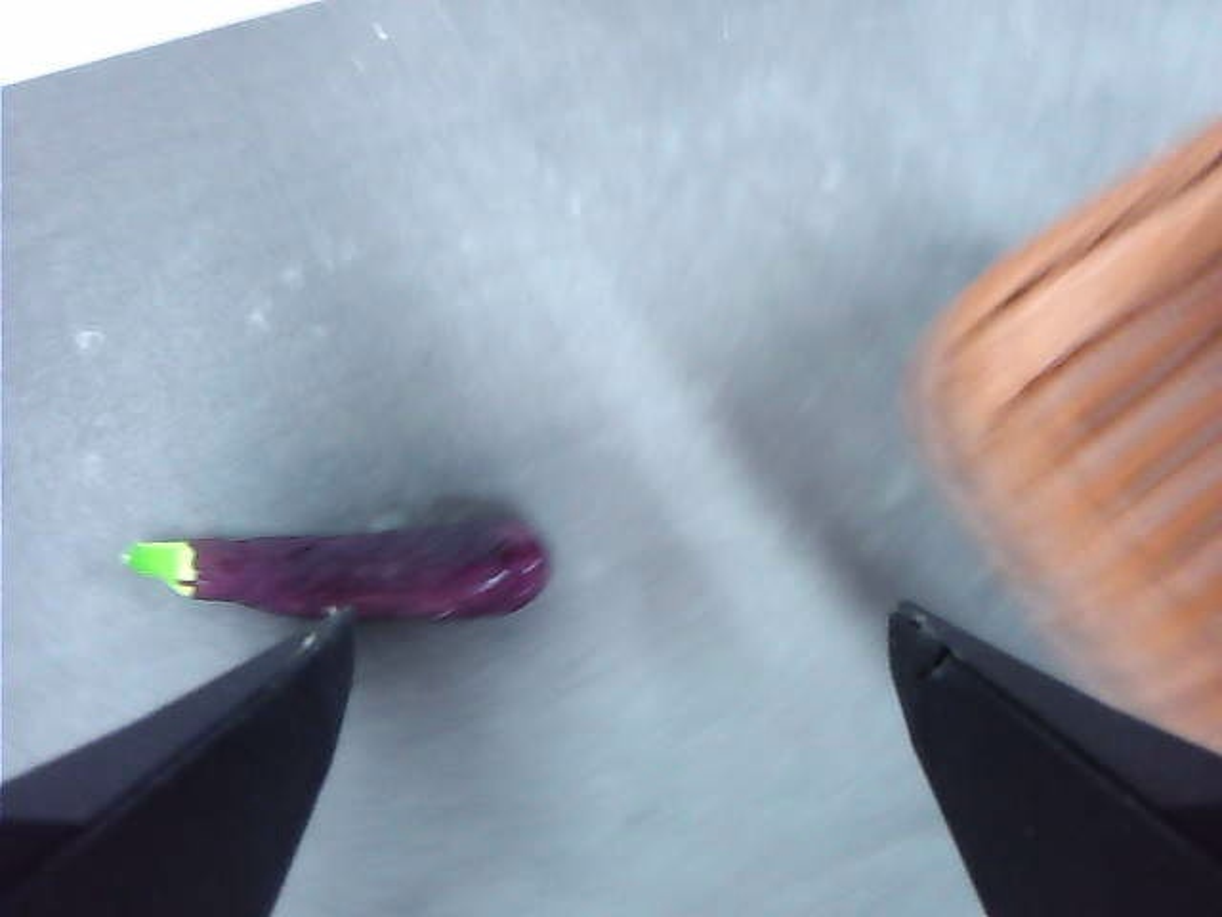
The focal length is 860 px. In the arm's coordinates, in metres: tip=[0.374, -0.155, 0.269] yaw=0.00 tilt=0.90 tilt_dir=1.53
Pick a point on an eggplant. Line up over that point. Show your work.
Eggplant: pixel (361, 570)
Spot straight below the gripper: (600, 847)
Offset right in the picture ≈ -0.100 m
Offset up in the picture ≈ 0.100 m
Picture right, in the arm's axes = (cos(yaw), sin(yaw)) = (cos(0.00), sin(0.00)) = (1.000, 0.000)
Picture up, in the arm's axes = (-sin(yaw), cos(yaw)) = (0.000, 1.000)
Move = offset right × picture right + offset up × picture up = -0.100 × (1.000, 0.000) + 0.100 × (0.000, 1.000) = (-0.100, 0.100) m
Target = tip + move = (0.374, -0.155) + (-0.100, 0.100) = (0.274, -0.055) m
Distance to move = √((-0.100)² + 0.100²) = 0.141 m
Already lined up (within 0.02 m)? 0.141 ≥ 0.02, so no
